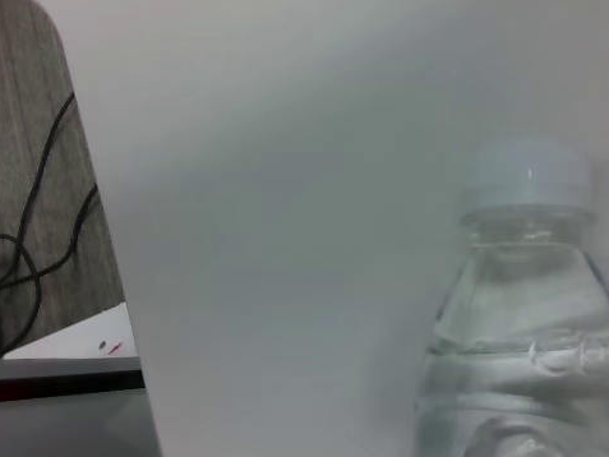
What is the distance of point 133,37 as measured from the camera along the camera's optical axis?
0.964 feet

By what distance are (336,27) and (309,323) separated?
0.10m

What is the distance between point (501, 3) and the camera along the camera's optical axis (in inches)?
9.18

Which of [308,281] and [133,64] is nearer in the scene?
[308,281]

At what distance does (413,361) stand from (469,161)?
0.06m

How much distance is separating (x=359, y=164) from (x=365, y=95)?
0.075ft

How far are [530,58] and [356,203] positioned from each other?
0.226ft

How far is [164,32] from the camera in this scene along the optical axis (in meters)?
0.29

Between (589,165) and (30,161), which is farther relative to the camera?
(30,161)

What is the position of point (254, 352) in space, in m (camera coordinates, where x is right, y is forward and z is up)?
(-0.016, 0.254, -0.041)

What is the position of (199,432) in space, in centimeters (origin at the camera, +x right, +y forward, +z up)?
(-3.4, 25.9, -6.7)

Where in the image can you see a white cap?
(527, 175)

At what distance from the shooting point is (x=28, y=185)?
1.38m

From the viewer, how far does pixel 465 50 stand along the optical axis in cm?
23.6

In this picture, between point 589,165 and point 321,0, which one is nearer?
point 589,165

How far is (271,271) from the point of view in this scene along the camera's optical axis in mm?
255

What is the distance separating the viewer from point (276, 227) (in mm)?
257

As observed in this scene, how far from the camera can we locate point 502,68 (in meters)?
0.23
